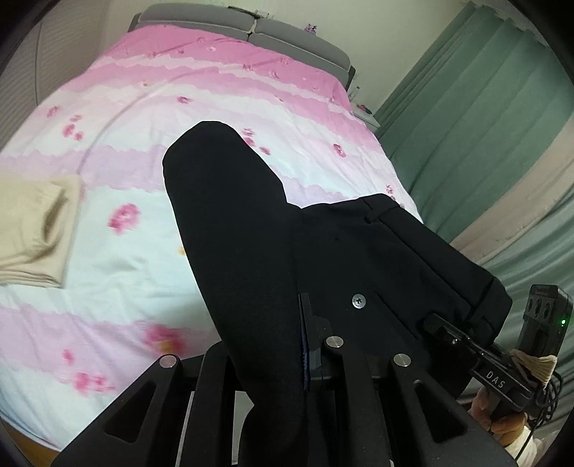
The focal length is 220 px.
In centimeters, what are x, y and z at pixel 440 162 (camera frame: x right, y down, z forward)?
(119.5, -63.7, 131.1)

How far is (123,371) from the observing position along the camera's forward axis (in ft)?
0.744

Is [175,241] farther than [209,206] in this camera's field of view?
Yes

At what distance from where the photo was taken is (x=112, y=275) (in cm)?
28.0

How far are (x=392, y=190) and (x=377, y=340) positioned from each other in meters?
0.747

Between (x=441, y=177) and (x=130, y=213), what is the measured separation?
6.000ft

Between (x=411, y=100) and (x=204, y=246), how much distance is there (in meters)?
2.185

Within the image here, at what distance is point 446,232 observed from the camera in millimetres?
1289

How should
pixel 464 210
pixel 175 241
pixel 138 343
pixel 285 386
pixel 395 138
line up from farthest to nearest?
1. pixel 395 138
2. pixel 464 210
3. pixel 175 241
4. pixel 138 343
5. pixel 285 386

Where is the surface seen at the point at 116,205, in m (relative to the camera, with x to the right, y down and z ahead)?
(-0.319, -0.074, 0.326)

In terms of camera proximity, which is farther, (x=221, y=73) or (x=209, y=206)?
(x=221, y=73)

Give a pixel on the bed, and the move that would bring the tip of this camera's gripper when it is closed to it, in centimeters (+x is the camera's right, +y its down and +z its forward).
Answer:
(118, 252), offset (-28.0, -2.3, 16.7)

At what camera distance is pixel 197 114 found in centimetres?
50.4

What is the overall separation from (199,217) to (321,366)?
8.2 cm

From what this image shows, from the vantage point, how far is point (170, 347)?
0.286 m

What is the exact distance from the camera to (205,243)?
95 millimetres

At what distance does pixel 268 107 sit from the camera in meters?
0.677

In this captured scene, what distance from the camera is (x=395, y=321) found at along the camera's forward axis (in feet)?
0.573
